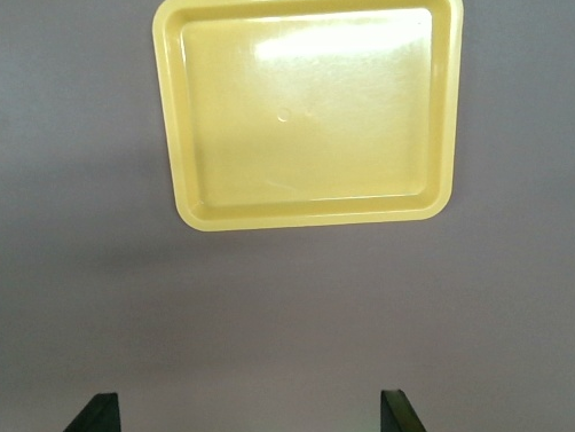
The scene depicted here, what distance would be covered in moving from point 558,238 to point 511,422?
0.296 meters

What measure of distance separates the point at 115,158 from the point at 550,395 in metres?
0.699

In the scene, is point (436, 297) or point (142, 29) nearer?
point (142, 29)

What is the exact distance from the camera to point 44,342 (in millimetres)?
617

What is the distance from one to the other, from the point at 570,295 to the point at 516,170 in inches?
7.88

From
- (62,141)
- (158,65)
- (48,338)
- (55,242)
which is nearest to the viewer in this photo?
(158,65)

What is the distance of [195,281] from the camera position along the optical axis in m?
0.592

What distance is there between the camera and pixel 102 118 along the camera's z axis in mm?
532

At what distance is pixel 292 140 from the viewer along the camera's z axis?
21.32 inches

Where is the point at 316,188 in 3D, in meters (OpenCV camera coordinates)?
(0.036, -0.034, 0.558)

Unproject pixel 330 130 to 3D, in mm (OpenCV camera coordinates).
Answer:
(51, -102, 539)

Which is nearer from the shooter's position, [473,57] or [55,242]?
[473,57]

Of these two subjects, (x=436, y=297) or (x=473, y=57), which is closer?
(x=473, y=57)

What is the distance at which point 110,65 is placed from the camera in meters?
0.516

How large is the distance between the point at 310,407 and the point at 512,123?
47.5cm

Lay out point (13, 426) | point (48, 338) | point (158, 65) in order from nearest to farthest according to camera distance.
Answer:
1. point (158, 65)
2. point (48, 338)
3. point (13, 426)

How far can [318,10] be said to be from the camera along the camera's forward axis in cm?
49.9

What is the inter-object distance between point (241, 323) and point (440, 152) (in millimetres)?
342

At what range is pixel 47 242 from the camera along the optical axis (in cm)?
57.5

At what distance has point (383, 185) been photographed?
0.558 m

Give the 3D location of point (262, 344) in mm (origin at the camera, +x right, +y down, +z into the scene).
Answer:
(-35, 182, 620)

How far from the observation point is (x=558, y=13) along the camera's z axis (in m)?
0.503

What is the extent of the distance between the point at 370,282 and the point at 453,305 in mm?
120
